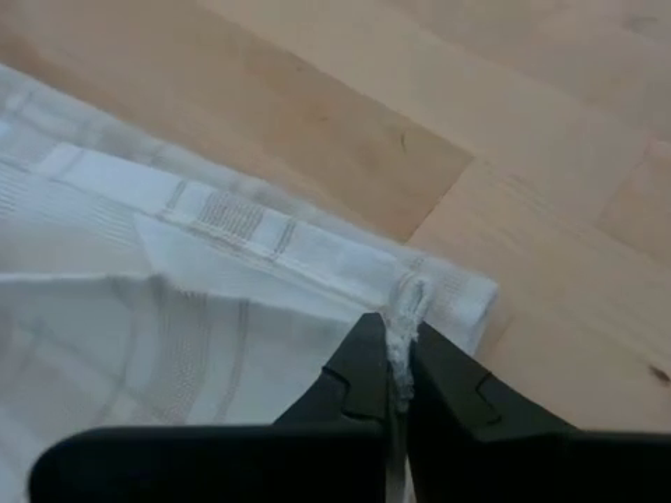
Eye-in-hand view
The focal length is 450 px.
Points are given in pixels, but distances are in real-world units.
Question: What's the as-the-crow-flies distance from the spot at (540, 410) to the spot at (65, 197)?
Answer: About 7.9 in, straight-line.

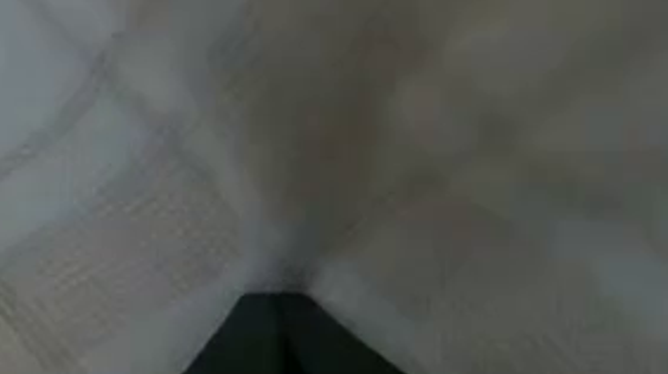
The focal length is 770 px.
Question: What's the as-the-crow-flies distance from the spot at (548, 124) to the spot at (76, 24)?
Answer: About 2.4 in, straight-line.

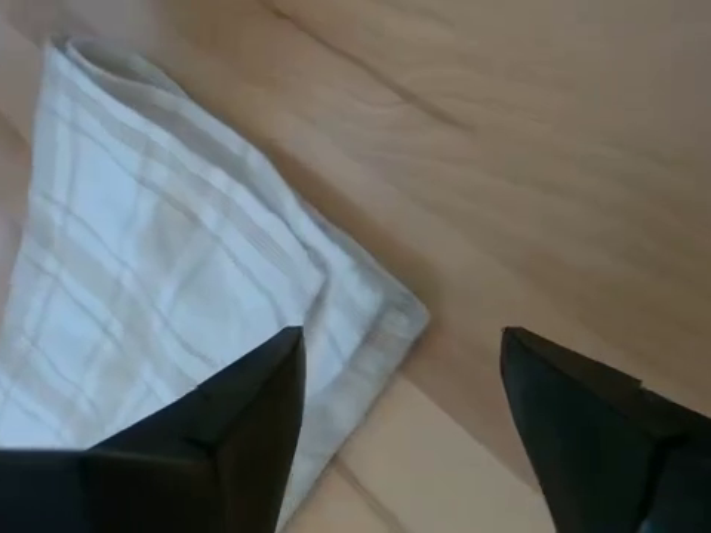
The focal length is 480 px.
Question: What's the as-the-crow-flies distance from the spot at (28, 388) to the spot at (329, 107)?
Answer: About 9.7 in, straight-line.

